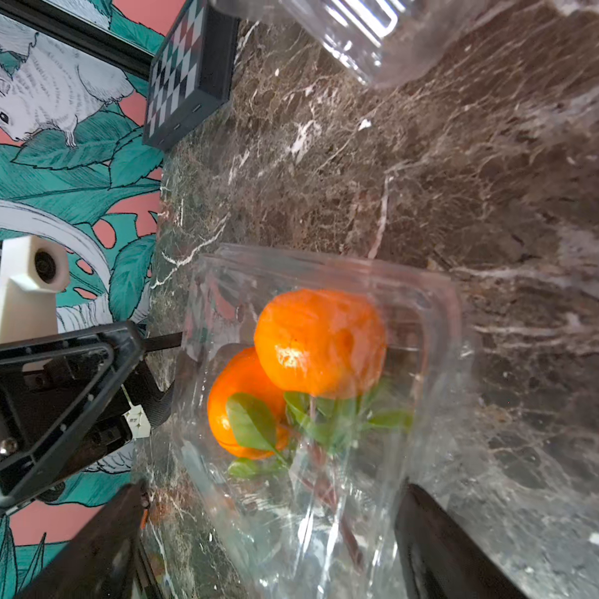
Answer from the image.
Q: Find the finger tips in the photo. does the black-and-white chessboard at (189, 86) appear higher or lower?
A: Higher.
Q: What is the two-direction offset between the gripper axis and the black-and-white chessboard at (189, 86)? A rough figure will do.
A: 0.09 m left; 0.13 m up.
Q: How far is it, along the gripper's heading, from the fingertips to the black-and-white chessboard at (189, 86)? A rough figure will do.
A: 0.38 m.
